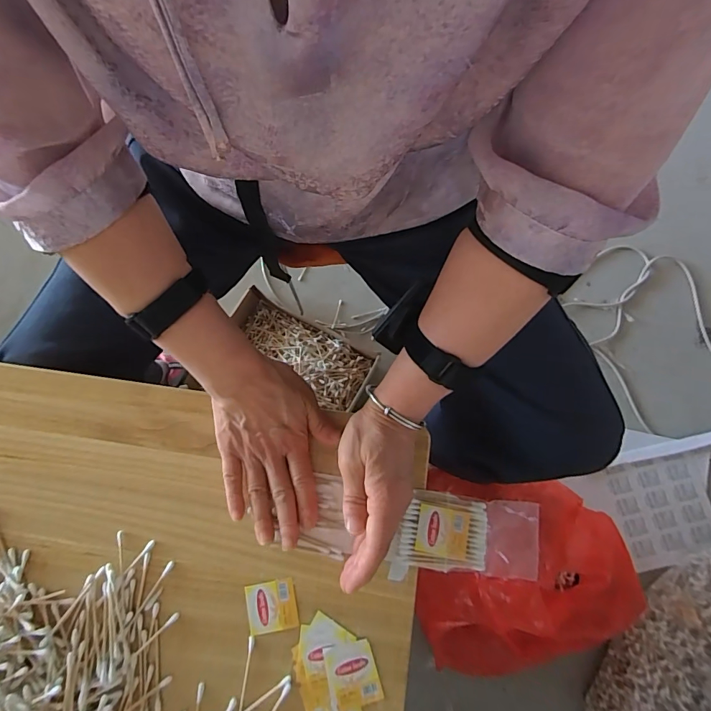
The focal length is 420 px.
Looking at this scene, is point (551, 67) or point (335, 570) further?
point (335, 570)

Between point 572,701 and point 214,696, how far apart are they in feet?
2.517

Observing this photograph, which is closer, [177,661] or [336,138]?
[336,138]

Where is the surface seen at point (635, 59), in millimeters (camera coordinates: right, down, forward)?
(122, -130, 183)

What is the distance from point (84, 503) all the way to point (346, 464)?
259 millimetres

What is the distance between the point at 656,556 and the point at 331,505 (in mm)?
797

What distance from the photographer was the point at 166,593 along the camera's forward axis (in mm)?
382

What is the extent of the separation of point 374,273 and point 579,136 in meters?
0.280

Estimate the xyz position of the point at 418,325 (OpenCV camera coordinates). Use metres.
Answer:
(0.050, -0.026, 0.349)

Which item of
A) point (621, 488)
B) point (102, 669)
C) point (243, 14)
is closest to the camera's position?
point (243, 14)

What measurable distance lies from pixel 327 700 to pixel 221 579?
0.133 meters

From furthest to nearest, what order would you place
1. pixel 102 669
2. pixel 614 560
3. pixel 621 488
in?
pixel 621 488
pixel 614 560
pixel 102 669

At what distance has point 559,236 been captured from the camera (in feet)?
0.833

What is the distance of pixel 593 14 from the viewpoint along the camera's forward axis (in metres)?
0.176

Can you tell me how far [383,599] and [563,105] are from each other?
39.2cm

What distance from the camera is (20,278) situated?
894 mm

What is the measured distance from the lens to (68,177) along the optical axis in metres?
0.245

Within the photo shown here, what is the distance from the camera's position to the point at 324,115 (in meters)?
0.213

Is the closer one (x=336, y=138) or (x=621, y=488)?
(x=336, y=138)

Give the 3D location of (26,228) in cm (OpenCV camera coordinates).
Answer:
(-22.0, -8.6, 26.0)

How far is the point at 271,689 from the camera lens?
370 mm

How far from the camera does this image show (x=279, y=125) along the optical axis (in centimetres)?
20.9

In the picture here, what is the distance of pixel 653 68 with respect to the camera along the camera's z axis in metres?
0.185
